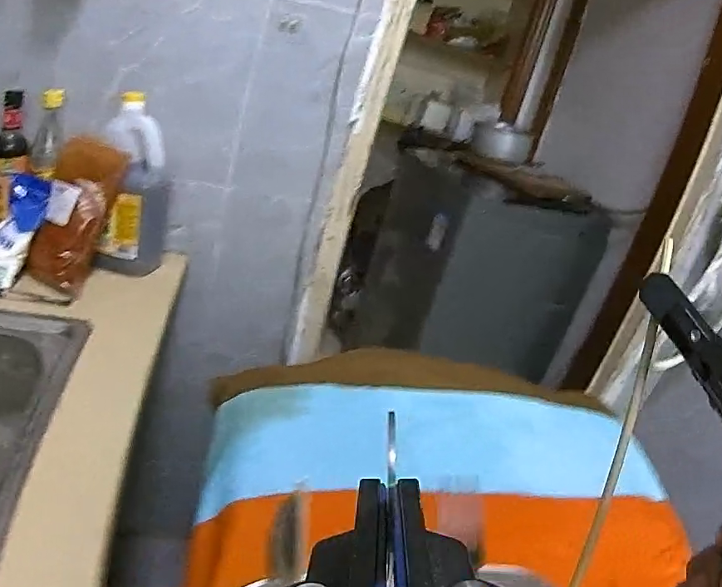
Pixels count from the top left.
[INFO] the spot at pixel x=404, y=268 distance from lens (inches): 60.3
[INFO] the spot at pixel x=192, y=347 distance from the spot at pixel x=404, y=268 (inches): 31.9
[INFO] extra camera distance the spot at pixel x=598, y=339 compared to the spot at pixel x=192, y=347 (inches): 11.0
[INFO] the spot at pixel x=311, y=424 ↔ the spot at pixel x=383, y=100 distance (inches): 19.6
